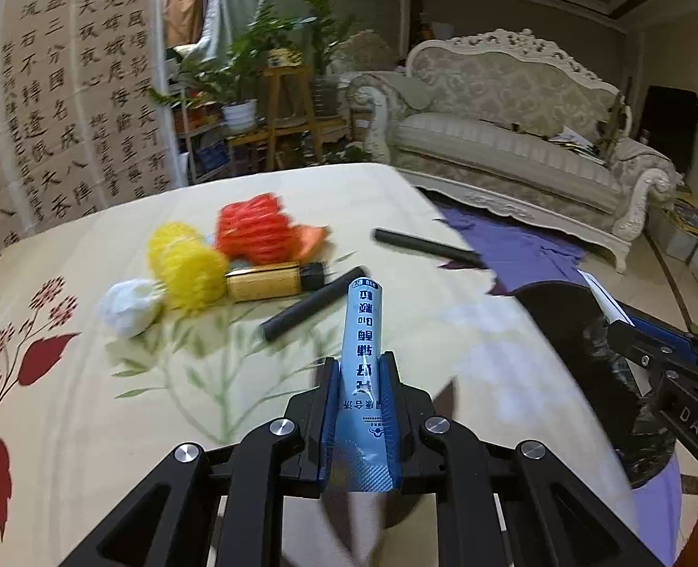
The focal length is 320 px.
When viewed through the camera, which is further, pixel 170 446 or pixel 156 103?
pixel 156 103

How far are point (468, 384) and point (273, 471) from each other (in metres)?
0.142

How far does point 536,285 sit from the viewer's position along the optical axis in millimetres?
337

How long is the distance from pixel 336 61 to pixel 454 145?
2.017 metres

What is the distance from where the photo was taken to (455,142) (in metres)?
1.407

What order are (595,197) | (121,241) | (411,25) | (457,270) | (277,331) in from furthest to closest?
1. (411,25)
2. (595,197)
3. (121,241)
4. (457,270)
5. (277,331)

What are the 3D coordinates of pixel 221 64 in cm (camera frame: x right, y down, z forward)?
(-57.7, -98.3, 106.7)

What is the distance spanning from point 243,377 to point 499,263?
1331mm

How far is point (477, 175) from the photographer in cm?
147.5

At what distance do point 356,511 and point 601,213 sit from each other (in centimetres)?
175.2

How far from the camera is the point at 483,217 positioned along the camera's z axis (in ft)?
5.198

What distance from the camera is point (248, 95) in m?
1.196

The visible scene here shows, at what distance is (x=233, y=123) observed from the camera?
1159 mm

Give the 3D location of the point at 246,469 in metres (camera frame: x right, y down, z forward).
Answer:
(-0.023, 0.041, 0.059)

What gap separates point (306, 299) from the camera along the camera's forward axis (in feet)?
0.693

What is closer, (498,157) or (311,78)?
(311,78)

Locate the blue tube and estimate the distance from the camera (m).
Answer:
[362,374], 0.110 m

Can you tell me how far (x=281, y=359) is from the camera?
0.607 feet
